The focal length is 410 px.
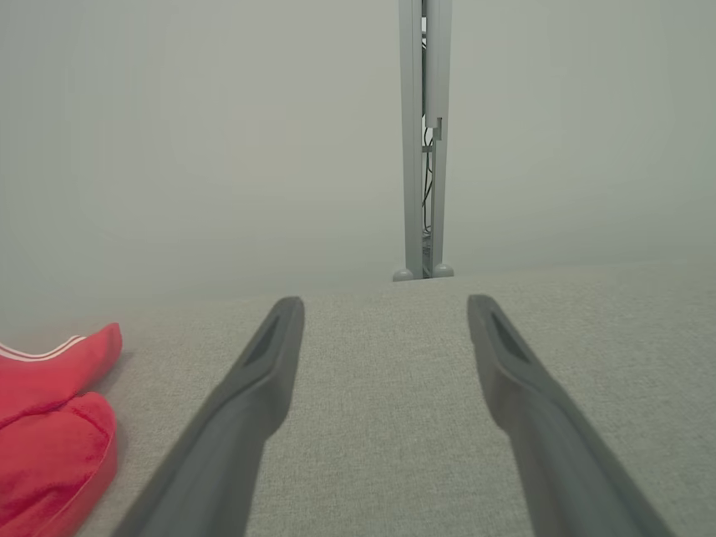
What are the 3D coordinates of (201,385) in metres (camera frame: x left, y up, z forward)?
(0.120, -0.091, 0.323)

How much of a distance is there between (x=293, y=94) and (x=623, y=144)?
0.550m

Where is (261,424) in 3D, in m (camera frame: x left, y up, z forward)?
(0.018, -0.029, 0.078)

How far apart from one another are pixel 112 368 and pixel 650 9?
2.725ft

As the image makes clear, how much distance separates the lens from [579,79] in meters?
0.622

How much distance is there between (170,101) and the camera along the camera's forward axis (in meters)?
0.631

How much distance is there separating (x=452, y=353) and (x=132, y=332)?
313 mm

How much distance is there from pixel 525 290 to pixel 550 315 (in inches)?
2.45

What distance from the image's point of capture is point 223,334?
0.393 metres

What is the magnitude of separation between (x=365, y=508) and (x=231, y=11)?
2.069 ft

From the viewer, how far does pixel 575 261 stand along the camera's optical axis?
2.489 ft

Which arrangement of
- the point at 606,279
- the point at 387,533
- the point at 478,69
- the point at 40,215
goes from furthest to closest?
the point at 40,215, the point at 478,69, the point at 606,279, the point at 387,533

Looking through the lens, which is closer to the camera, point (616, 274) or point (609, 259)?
point (616, 274)

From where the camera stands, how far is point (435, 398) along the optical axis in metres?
0.282

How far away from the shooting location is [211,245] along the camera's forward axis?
0.735 metres

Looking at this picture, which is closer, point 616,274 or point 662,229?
point 616,274

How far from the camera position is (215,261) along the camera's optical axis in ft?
2.462

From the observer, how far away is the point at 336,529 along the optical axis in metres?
0.210

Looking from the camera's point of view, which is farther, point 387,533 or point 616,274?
point 616,274

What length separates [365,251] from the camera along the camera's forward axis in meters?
0.748

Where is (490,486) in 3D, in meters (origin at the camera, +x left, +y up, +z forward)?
(-0.073, -0.122, 0.220)

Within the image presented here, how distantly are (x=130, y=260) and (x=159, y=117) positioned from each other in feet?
0.843

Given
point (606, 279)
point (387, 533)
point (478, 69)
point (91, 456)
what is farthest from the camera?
point (478, 69)
